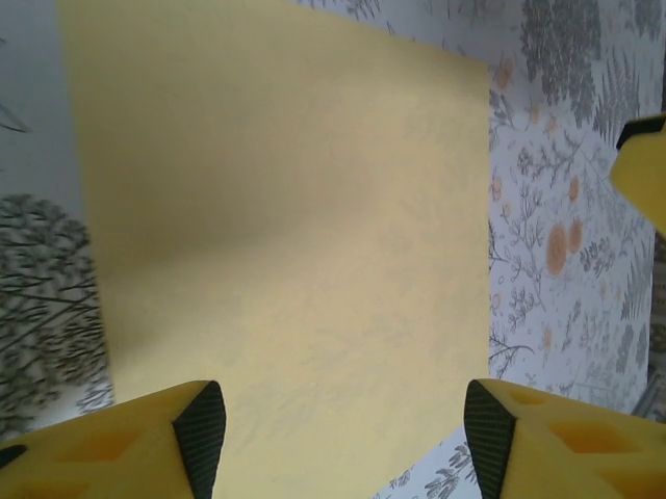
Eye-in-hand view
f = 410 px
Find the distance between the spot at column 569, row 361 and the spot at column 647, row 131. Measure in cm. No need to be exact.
22 cm.

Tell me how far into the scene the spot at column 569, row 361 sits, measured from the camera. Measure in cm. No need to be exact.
34 cm.

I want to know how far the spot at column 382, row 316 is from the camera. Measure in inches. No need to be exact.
7 in.

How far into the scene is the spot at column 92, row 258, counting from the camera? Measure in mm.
99 mm.

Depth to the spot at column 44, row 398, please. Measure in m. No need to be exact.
0.09 m.

